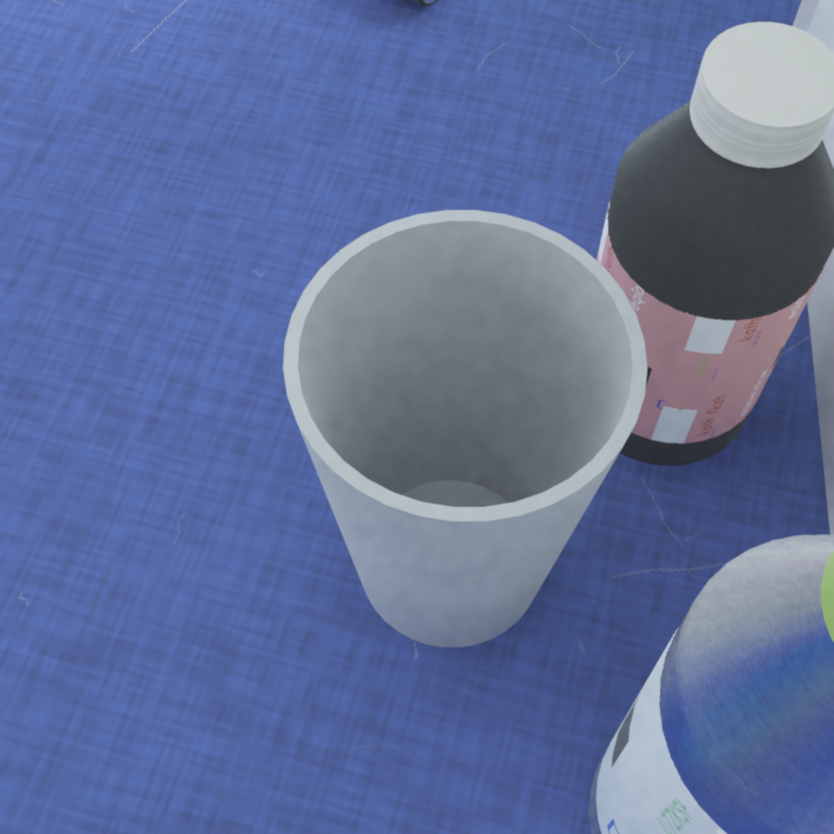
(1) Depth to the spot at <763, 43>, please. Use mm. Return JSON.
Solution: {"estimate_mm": 264}
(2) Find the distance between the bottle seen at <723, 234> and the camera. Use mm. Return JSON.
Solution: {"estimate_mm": 277}
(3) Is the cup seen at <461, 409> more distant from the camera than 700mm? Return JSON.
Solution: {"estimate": false}
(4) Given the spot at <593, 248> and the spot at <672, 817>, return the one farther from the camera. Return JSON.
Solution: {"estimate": "spot at <593, 248>"}
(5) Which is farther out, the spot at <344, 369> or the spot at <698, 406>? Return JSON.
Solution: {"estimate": "spot at <698, 406>"}
